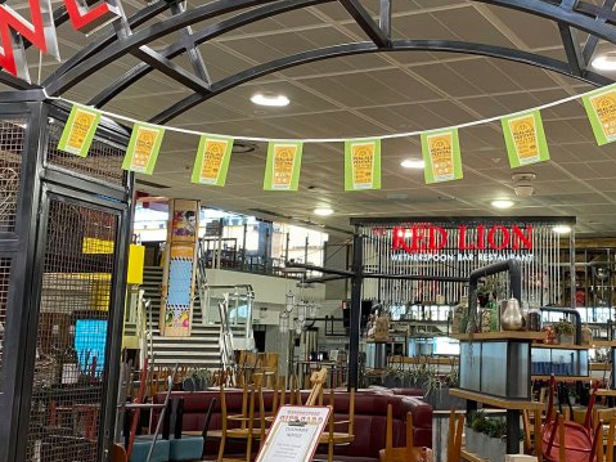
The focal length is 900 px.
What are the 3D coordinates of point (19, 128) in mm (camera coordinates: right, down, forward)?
(-1171, -426, 3828)

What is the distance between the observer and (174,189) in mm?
14613

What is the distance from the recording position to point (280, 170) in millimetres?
4119

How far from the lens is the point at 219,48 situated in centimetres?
727

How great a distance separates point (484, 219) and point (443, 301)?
1.76 m

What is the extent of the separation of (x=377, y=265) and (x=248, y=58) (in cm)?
892

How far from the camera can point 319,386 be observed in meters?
4.72

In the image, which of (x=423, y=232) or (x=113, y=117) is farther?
(x=423, y=232)

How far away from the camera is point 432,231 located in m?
15.4

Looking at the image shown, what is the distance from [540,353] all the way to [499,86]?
5.31m

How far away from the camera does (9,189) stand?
3821mm

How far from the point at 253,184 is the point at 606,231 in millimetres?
7454

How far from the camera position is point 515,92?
822 cm

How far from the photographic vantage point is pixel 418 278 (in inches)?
606

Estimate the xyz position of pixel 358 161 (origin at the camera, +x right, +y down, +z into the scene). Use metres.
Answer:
(0.22, -0.31, 3.98)

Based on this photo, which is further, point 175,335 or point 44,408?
point 175,335

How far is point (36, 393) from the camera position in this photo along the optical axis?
3859mm

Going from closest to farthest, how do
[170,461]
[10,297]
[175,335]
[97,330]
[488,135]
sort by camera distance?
[10,297] → [97,330] → [170,461] → [488,135] → [175,335]

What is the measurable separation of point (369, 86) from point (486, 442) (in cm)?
330

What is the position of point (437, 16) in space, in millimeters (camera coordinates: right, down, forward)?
(930, -1543, 6342)

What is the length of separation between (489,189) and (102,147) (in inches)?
373

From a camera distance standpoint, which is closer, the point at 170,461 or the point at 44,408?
the point at 44,408

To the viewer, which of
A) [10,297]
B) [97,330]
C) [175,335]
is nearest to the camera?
[10,297]
